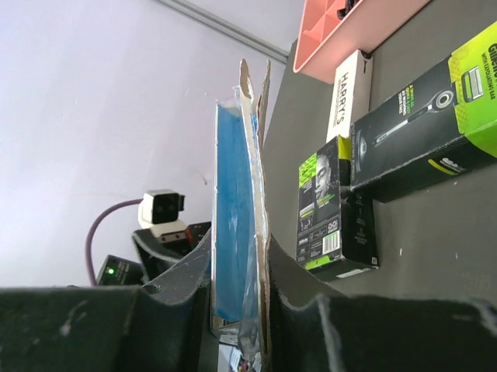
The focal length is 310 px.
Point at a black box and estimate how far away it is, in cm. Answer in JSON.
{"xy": [335, 229], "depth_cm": 36.4}
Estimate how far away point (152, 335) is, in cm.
3.9
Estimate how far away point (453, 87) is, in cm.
27.1
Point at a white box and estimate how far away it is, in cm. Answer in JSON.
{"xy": [352, 77], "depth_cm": 47.5}
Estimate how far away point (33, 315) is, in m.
0.032
